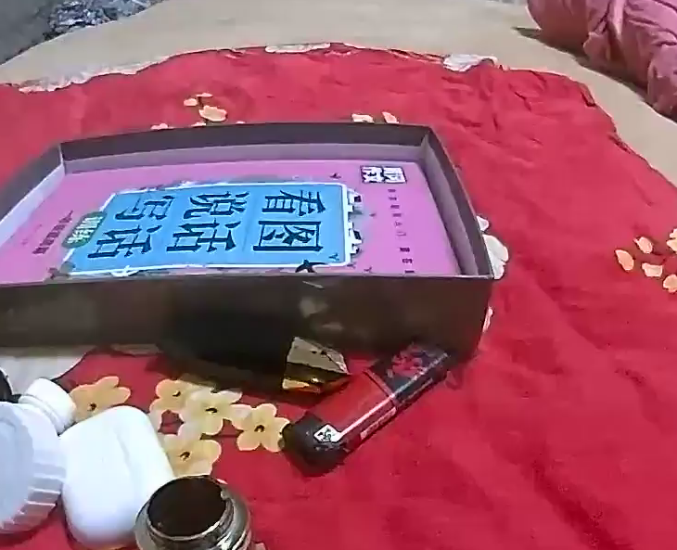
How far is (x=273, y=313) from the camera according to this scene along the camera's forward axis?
0.253 m

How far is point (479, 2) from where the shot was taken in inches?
60.22

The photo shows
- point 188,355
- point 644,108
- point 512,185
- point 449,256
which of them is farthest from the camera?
point 644,108

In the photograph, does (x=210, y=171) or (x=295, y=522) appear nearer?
(x=295, y=522)

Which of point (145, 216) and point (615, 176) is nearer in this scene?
point (145, 216)

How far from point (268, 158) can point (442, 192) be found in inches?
5.71

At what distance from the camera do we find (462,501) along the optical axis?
191mm

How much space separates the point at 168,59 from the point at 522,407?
2.212 feet

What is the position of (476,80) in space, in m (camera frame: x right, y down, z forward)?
(0.162, -0.237, 0.640)

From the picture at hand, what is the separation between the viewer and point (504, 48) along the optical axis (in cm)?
94.7

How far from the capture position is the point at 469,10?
1.349 metres

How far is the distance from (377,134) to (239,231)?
6.19 inches

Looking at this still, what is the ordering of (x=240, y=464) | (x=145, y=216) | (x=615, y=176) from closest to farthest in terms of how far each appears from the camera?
1. (x=240, y=464)
2. (x=145, y=216)
3. (x=615, y=176)

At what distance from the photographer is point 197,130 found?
0.438m

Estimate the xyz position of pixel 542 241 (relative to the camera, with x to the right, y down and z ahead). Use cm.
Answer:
(12.9, -2.6, 35.3)

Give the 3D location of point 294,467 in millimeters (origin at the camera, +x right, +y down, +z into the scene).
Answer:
(-16, 72, 206)

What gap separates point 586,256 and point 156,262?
26.1 centimetres

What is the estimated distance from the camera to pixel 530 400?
23.5 cm

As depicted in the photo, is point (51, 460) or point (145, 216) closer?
point (51, 460)

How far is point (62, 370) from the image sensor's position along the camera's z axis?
245 mm

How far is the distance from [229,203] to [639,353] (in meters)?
0.265

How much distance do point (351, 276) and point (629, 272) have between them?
0.667 ft

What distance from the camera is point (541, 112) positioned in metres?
0.578
